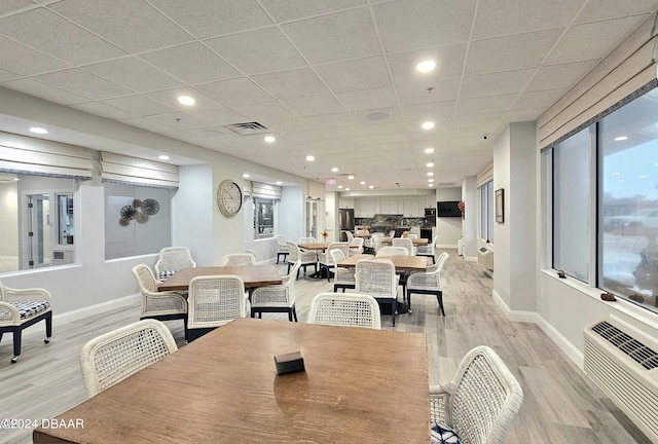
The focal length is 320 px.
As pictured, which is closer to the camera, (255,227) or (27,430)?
(27,430)

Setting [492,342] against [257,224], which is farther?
[257,224]

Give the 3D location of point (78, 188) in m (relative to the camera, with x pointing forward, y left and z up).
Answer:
(4.60, 3.64, 0.49)

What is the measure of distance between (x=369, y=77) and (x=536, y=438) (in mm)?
3013

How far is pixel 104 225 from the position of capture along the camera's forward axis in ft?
16.2

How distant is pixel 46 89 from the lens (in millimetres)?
3125

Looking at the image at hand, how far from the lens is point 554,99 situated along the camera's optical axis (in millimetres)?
3434

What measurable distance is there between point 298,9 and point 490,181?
23.2 feet

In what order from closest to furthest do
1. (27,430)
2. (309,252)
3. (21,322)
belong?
1. (27,430)
2. (21,322)
3. (309,252)

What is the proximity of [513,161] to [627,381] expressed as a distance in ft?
10.0

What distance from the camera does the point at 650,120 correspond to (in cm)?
231

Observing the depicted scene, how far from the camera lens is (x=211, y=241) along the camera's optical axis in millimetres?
6023

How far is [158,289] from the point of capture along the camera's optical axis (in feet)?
10.8

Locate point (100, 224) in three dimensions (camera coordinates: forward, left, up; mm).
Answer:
(4840, 3502, -39)

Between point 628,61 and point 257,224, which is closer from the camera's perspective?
point 628,61

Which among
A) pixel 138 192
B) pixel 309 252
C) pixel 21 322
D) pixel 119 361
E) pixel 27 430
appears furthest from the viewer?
pixel 309 252

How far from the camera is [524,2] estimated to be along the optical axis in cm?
187

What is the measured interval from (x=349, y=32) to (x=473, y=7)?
2.56 feet

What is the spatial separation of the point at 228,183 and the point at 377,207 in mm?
12073

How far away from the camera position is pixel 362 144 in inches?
217

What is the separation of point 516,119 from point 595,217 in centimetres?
176

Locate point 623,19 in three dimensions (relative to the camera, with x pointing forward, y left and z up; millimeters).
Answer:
(2039, -1900, 1310)

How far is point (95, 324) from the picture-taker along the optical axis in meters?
4.30
